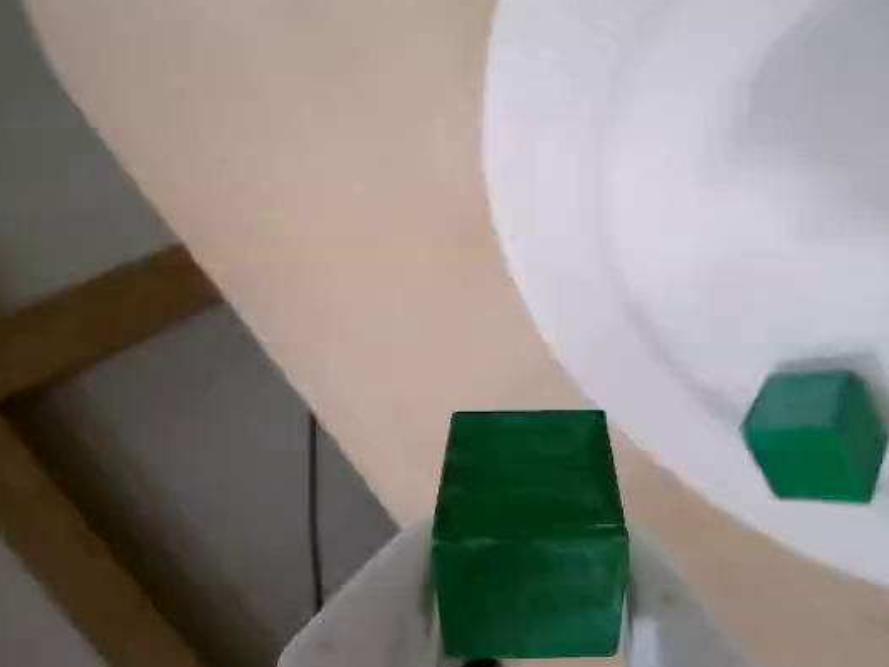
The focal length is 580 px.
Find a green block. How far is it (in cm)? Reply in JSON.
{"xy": [814, 432], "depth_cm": 13.9}
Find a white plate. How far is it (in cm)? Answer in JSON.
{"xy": [762, 103], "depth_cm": 12.2}
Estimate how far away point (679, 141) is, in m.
0.137
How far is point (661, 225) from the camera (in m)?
0.153
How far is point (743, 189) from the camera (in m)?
0.135
